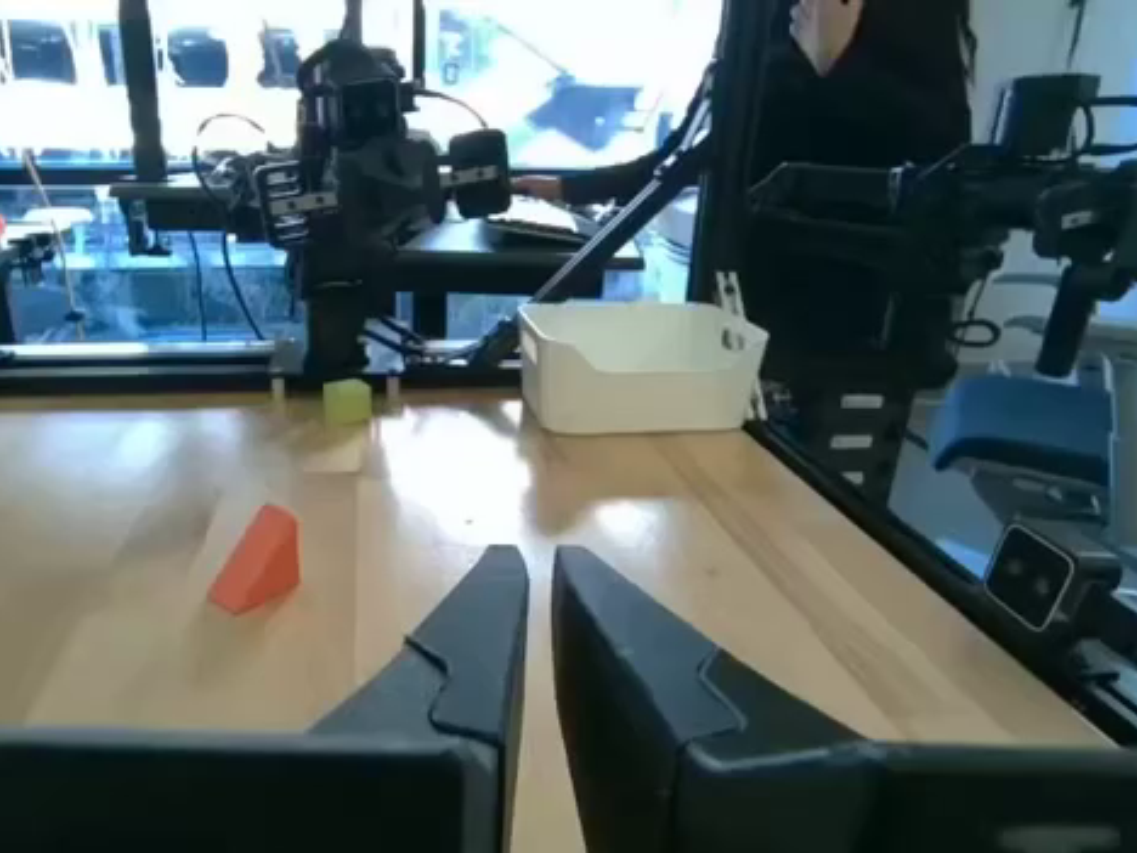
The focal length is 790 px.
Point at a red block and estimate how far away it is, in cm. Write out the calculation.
Position in the image: (261, 574)
Endpoints: (237, 614), (294, 518)
Apparent size = sqrt((294 - 237)^2 + (614 - 518)^2) = 112 px
Actual size ≈ 5.9 cm
Depth = focal length * actual size / apparent size = 790 * 5.9 / 112 = 41.6 cm
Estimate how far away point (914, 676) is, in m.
0.377
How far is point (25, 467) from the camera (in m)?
0.581
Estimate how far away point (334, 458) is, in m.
0.609
